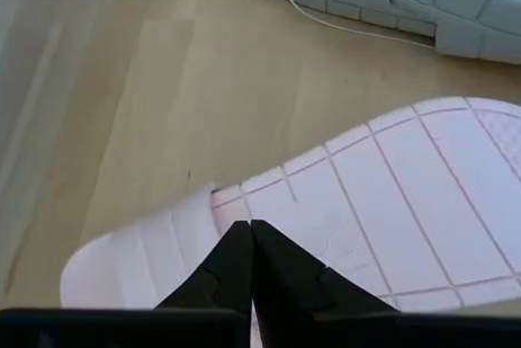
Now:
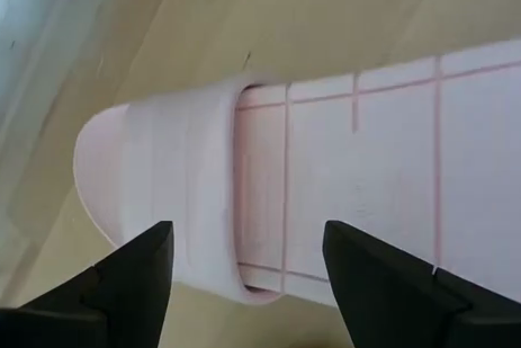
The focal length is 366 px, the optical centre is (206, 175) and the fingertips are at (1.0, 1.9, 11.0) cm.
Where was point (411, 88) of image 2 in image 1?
[317, 164]
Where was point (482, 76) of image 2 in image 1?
[352, 147]
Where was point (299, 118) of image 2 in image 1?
[255, 202]
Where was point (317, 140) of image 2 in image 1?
[273, 212]
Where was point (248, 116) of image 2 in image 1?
[221, 210]
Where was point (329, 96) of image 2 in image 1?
[269, 183]
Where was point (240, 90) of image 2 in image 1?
[210, 195]
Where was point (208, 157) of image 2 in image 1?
[204, 247]
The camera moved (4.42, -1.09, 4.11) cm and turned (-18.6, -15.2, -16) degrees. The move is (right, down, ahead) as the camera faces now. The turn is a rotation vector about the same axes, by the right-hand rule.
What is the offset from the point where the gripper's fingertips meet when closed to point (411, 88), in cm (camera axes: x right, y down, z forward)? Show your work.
Match in image 1: (317, 164)
Lens distortion: small
Corrected for the turn = (317, 164) rotated by (18.6, 15.2, 16) degrees = (462, 84)
Disparity in x = 462 - 411 = 51 px
Pixels from centre = 462 - 206 = 256 px
Depth = (focal length × move right - pixels from centre × move ahead) / disparity = (366 × 4.42 - 256 × 4.11) / 51 = (1617.72 - 1052.16) / 51 = 565.56 / 51 = 11.1 cm
Right of the camera = (x - centre x) × depth / focal length = (411 - 206) × 11.1 / 366 = 6.2 cm
Down from the camera = (y - centre y) × depth / focal length = (88 - 175) × 11.1 / 366 = -2.6 cm
From the fingertips = (right, down, depth) - fingertips = (6.2, -2.6, 11.1) - (1.0, 1.9, 11.0) = (5.2, -4.5, 0.1) cm
Between the fingers? no
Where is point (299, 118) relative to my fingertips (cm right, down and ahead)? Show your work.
Match in image 1: (255, 202)
Lens distortion: small
Corrected for the turn = (255, 202) rotated by (18.6, 15.2, 16) degrees = (369, 108)
Disparity in x = 369 - 299 = 70 px
Pixels from centre = 369 - 206 = 163 px
Depth = (focal length × move right - pixels from centre × move ahead) / disparity = (366 × 4.42 - 163 × 4.11) / 70 = (1617.72 - 669.93) / 70 = 947.79 / 70 = 13.5 cm
Right of the camera = (x - centre x) × depth / focal length = (299 - 206) × 13.5 / 366 = 3.4 cm
Down from the camera = (y - centre y) × depth / focal length = (118 - 175) × 13.5 / 366 = -2.1 cm
From the fingertips = (right, down, depth) - fingertips = (3.4, -2.1, 13.5) - (1.0, 1.9, 11.0) = (2.4, -4.0, 2.5) cm
Between the fingers? no
